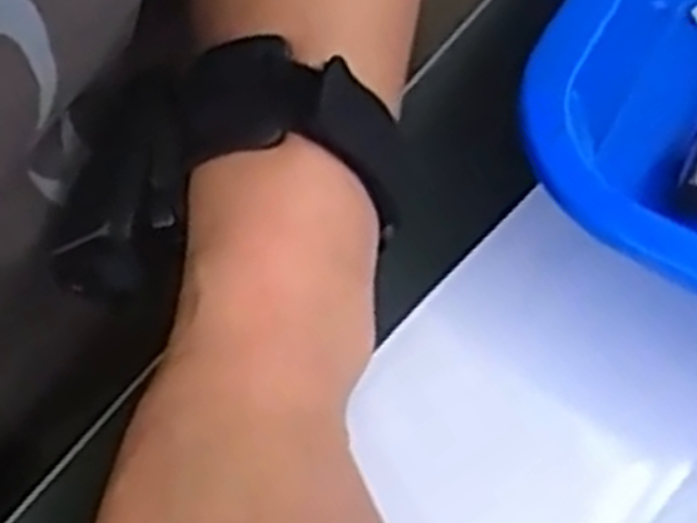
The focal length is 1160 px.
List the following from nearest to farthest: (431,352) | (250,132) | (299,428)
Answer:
(299,428), (250,132), (431,352)

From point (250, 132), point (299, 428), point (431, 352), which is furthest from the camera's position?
point (431, 352)

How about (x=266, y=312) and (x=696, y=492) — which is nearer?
(x=266, y=312)

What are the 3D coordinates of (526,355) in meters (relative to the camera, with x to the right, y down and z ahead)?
(0.047, 0.025, 0.322)

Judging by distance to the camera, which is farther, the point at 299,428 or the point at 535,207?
the point at 535,207

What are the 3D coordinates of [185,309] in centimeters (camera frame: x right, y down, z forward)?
(-3.8, 1.1, 27.0)

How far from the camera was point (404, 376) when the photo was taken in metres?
0.314

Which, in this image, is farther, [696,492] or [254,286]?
[696,492]

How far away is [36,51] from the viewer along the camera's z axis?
0.271 metres

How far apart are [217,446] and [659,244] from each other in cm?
12.0

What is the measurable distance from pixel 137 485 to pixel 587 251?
0.151 metres

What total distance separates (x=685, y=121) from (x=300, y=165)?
0.144m

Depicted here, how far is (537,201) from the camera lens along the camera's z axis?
0.331 m

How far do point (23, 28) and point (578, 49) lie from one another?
0.145 meters

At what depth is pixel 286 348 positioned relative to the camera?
26.8cm

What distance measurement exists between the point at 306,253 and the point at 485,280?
71mm

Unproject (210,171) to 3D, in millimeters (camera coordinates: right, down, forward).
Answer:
(-35, -22, 289)

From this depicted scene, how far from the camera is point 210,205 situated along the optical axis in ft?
0.926

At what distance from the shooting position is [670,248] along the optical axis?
29.2cm

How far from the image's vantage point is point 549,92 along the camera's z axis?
12.05 inches

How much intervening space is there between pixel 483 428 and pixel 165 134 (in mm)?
115

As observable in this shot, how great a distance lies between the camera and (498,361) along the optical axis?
1.055 feet

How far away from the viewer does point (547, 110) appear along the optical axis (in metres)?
0.303
